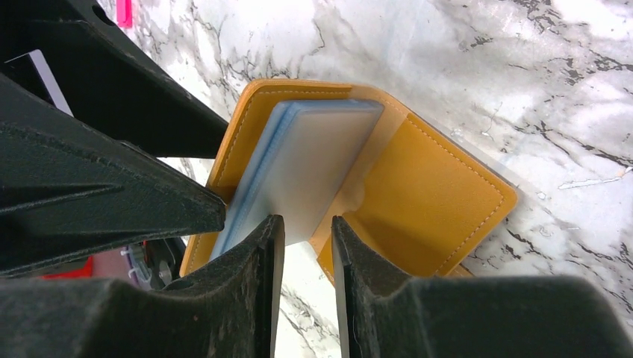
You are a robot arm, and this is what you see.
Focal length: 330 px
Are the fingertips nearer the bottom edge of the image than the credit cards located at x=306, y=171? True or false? True.
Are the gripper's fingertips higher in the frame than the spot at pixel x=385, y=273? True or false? True.
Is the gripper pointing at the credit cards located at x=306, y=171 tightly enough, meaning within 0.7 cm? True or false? False.
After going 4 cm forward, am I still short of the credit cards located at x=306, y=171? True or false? False.
